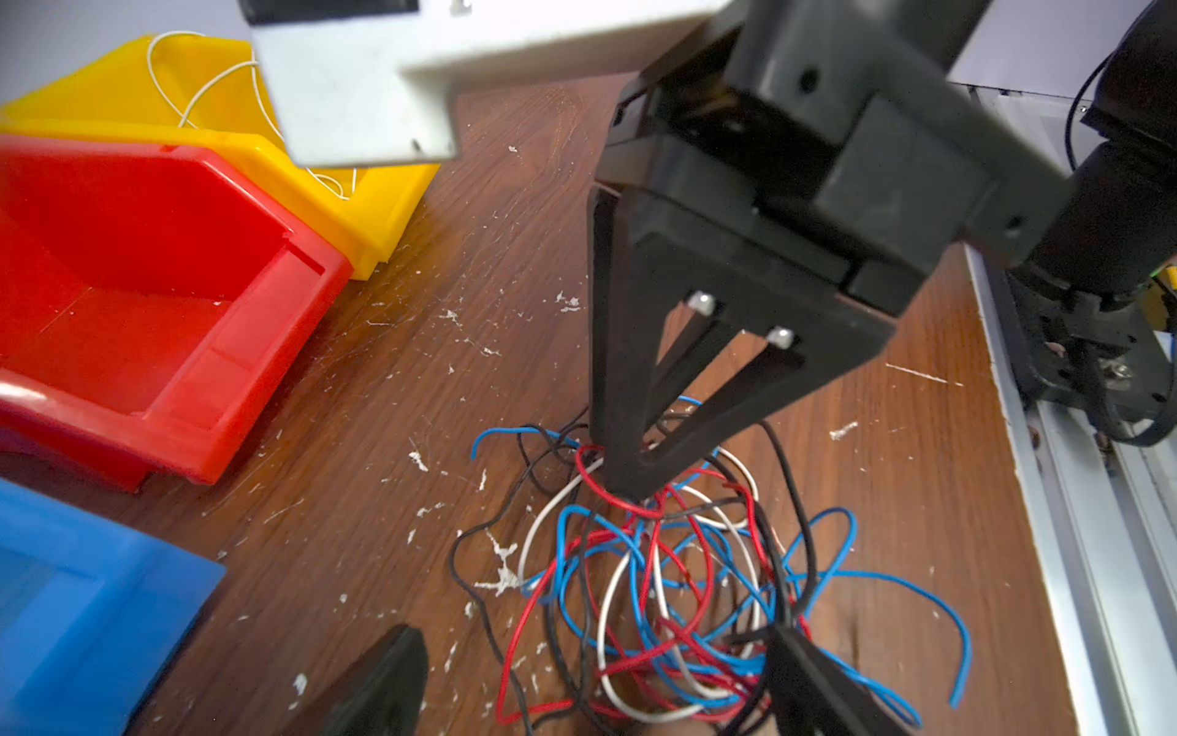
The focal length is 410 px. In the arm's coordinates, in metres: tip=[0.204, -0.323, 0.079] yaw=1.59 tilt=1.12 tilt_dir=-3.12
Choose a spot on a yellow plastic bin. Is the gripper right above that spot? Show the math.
Yellow plastic bin: pixel (108, 105)
Spot straight below the gripper: (591, 667)
Offset right in the picture ≈ -0.275 m
Offset up in the picture ≈ 0.253 m
Picture right, in the arm's axes = (cos(yaw), sin(yaw)) = (cos(1.59), sin(1.59)) = (-0.019, 1.000)
Picture up, in the arm's axes = (-sin(yaw), cos(yaw)) = (-1.000, -0.019)
Move = offset right × picture right + offset up × picture up = -0.275 × (-0.019, 1.000) + 0.253 × (-1.000, -0.019) = (-0.248, -0.280) m
Goal = tip + move = (0.204, -0.323) + (-0.248, -0.280) = (-0.044, -0.603) m
Distance to move = √((-0.248)² + (-0.280)²) = 0.374 m
Lined up (within 0.02 m)? 0.374 ≥ 0.02, so no
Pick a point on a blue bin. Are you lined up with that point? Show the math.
Blue bin: pixel (104, 594)
Spot straight below the gripper: (591, 667)
Offset right in the picture ≈ -0.123 m
Offset up in the picture ≈ 0.009 m
Picture right, in the arm's axes = (cos(yaw), sin(yaw)) = (cos(1.59), sin(1.59)) = (-0.019, 1.000)
Picture up, in the arm's axes = (-sin(yaw), cos(yaw)) = (-1.000, -0.019)
Move = offset right × picture right + offset up × picture up = -0.123 × (-0.019, 1.000) + 0.009 × (-1.000, -0.019) = (-0.007, -0.123) m
Goal = tip + move = (0.204, -0.323) + (-0.007, -0.123) = (0.197, -0.446) m
Distance to move = √((-0.007)² + (-0.123)²) = 0.123 m
Lined up (within 0.02 m)? 0.123 ≥ 0.02, so no
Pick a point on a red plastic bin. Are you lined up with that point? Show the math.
Red plastic bin: pixel (169, 287)
Spot straight below the gripper: (591, 667)
Offset right in the picture ≈ -0.243 m
Offset up in the picture ≈ 0.177 m
Picture right, in the arm's axes = (cos(yaw), sin(yaw)) = (cos(1.59), sin(1.59)) = (-0.019, 1.000)
Picture up, in the arm's axes = (-sin(yaw), cos(yaw)) = (-1.000, -0.019)
Move = offset right × picture right + offset up × picture up = -0.243 × (-0.019, 1.000) + 0.177 × (-1.000, -0.019) = (-0.172, -0.246) m
Goal = tip + move = (0.204, -0.323) + (-0.172, -0.246) = (0.032, -0.569) m
Distance to move = √((-0.172)² + (-0.246)²) = 0.300 m
Lined up (within 0.02 m)? 0.300 ≥ 0.02, so no
